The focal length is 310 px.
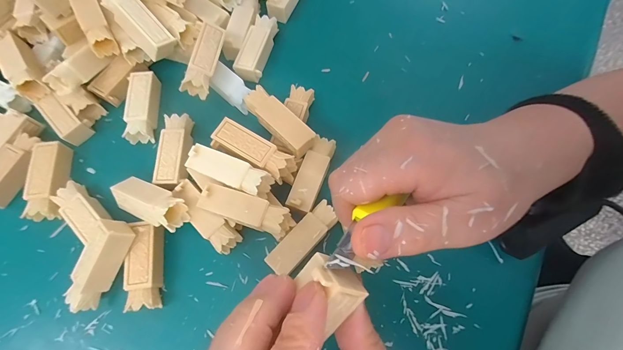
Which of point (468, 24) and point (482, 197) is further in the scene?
point (468, 24)

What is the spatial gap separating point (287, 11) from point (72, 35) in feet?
0.62

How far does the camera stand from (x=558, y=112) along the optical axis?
18.0 centimetres

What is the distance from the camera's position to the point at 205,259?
24.0cm

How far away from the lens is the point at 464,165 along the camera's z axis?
138 mm

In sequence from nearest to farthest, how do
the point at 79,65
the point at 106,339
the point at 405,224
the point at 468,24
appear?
the point at 405,224
the point at 106,339
the point at 79,65
the point at 468,24

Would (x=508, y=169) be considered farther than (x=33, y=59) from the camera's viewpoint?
No

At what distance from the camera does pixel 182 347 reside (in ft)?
0.72

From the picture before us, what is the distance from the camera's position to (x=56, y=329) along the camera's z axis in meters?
0.23

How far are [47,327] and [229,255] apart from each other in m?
0.14

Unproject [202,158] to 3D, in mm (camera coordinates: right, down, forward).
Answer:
(-78, -12, 225)

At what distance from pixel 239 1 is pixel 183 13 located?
0.173 ft

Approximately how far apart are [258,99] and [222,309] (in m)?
0.16

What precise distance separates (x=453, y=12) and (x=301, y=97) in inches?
7.18

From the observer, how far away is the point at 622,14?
1126 millimetres

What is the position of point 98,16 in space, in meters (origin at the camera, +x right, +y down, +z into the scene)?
(-0.172, -0.128, 0.252)

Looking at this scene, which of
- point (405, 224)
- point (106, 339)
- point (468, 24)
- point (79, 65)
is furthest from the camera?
point (468, 24)

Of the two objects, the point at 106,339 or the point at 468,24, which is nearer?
the point at 106,339

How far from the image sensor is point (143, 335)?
0.22 meters

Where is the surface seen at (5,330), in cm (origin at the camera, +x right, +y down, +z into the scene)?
(-22.0, 11.2, 22.6)

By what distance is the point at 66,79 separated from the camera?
0.25 m

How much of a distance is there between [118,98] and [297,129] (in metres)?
0.17

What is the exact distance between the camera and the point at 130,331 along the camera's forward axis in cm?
22.5
